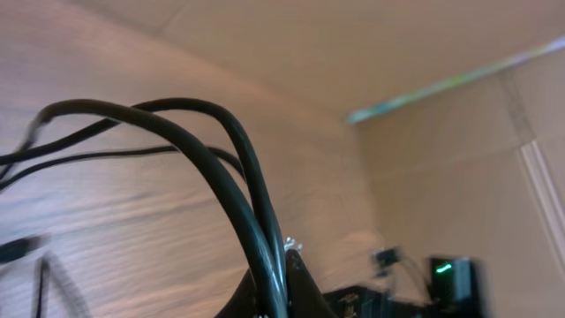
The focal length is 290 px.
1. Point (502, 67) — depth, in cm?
That's 77 centimetres.
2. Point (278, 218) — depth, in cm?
That's 56 centimetres.
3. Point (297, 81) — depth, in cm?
That's 69 centimetres.
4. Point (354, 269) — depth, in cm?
That's 73 centimetres.
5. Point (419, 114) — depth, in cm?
That's 89 centimetres.
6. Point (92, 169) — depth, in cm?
That's 33 centimetres.
